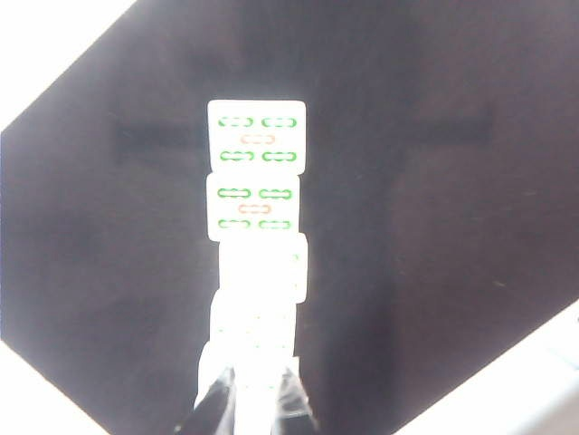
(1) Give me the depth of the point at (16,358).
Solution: 9.5 inches
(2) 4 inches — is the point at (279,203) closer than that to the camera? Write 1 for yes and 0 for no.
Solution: 0
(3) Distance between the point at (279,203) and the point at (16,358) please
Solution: 7.2 inches
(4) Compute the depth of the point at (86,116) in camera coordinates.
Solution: 8.2 inches
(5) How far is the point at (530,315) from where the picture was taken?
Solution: 9.9 inches
